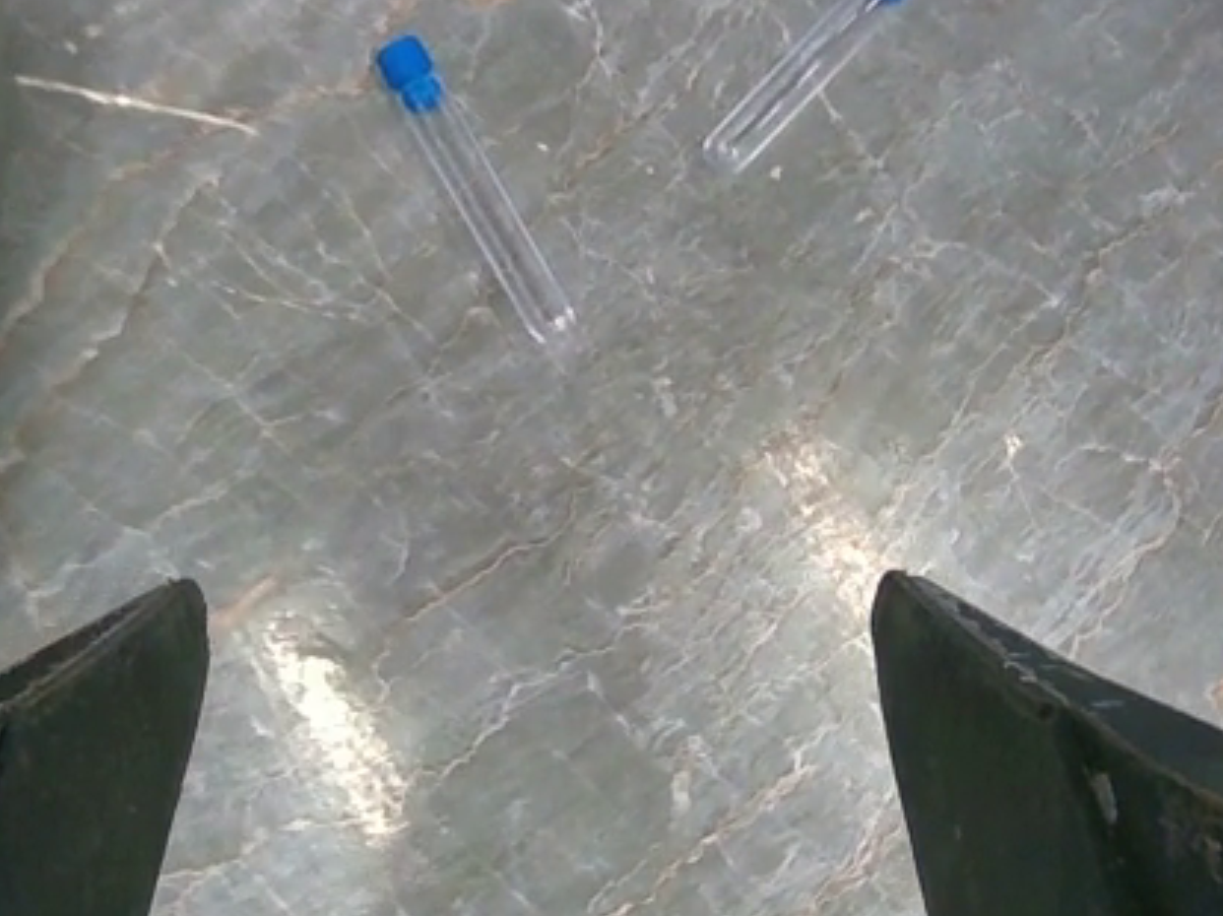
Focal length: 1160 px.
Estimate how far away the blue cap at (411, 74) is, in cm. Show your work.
Physical span ≈ 2.0 cm
Edges: (392, 43), (433, 111)
Span in the image = √((433 − 392)² + (111 − 43)²) = 79 px
Depth = focal length × physical span / span in the image = 1160 × 2.0 / 79 = 29.4 cm
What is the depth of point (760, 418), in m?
0.307
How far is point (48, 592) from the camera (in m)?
0.295
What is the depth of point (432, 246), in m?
0.305
